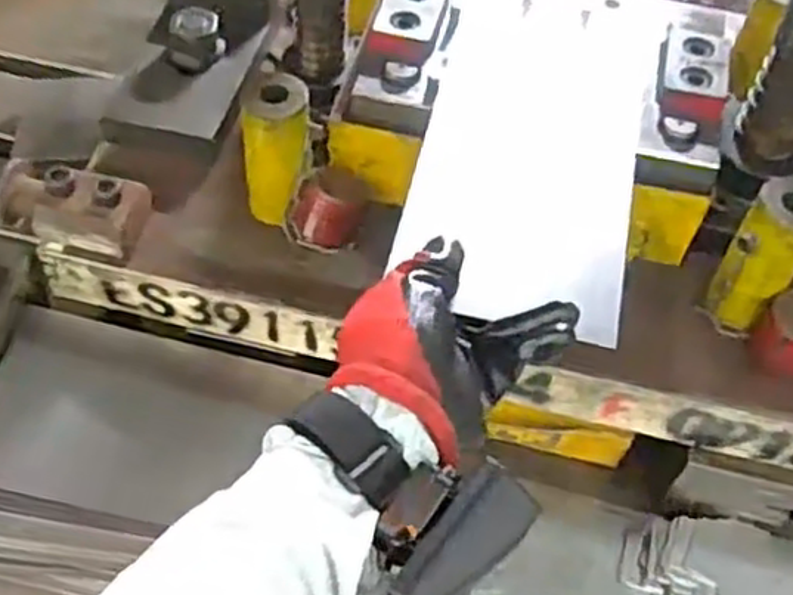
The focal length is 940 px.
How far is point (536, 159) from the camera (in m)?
0.55
